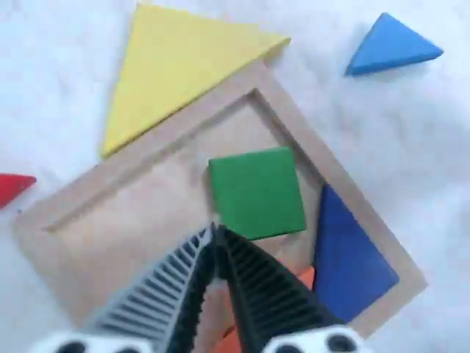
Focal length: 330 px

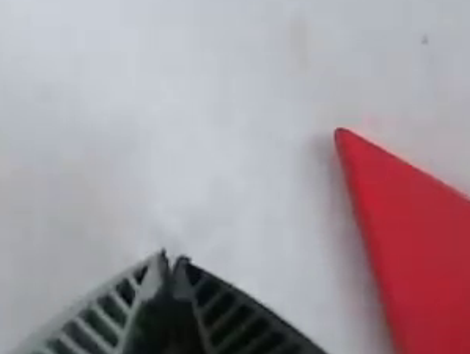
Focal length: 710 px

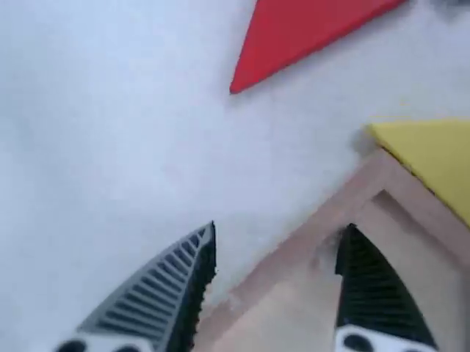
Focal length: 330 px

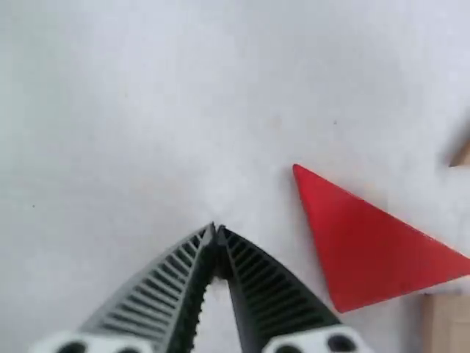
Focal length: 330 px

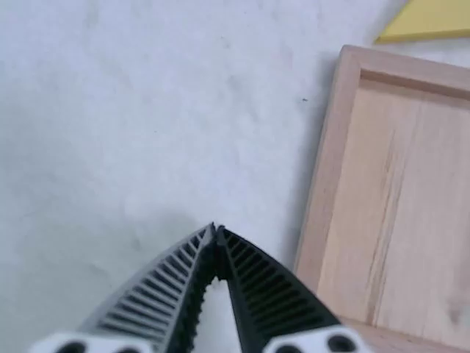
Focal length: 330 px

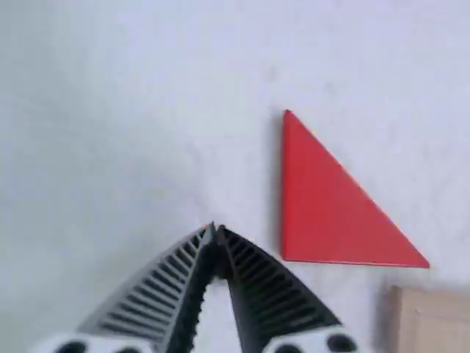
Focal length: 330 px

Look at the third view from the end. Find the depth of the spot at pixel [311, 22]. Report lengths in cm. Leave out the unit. 15.7
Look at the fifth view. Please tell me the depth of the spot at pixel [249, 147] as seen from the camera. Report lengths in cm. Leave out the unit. 14.0
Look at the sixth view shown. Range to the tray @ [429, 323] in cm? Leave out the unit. 14.7
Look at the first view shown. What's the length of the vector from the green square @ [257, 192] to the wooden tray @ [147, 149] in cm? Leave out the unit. 4.9
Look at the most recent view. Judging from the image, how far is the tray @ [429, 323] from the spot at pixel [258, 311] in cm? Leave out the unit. 10.4
